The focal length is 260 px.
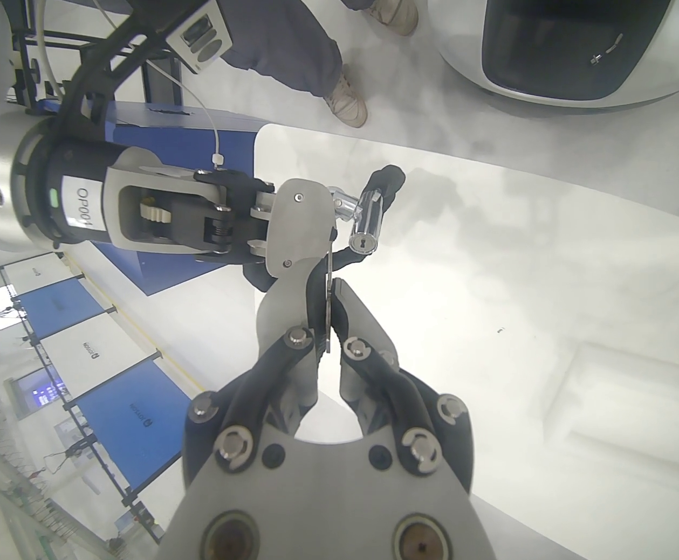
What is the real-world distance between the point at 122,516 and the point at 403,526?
5.503 m

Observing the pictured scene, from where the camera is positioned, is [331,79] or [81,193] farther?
[331,79]

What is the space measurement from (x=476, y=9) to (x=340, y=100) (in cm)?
50.9

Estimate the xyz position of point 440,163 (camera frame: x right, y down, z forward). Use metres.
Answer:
(0.134, -0.155, 0.345)

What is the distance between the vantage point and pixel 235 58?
52.7 centimetres

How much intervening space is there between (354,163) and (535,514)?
0.724 metres

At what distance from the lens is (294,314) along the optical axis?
0.314 feet

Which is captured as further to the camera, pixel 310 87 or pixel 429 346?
pixel 310 87

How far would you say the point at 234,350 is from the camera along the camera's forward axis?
2.287m

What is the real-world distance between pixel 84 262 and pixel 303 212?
5951 millimetres

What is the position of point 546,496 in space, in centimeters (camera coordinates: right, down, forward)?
(37.2, 38.8, 43.3)

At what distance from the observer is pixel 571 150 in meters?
0.707

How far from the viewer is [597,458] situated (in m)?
0.320

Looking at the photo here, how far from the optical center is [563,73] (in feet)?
1.655

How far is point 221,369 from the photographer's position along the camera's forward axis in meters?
2.609

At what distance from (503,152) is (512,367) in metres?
0.711

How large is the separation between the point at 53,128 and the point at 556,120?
103.1 centimetres

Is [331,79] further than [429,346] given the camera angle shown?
Yes

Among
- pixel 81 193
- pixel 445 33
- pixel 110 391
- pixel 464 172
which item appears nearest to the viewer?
pixel 81 193

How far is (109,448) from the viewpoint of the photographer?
2390mm

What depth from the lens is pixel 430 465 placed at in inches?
2.29

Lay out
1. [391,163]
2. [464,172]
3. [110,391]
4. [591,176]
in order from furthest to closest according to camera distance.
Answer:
[110,391] > [591,176] > [391,163] > [464,172]

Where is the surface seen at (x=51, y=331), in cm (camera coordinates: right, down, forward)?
(-419.5, 75.0, 330.3)
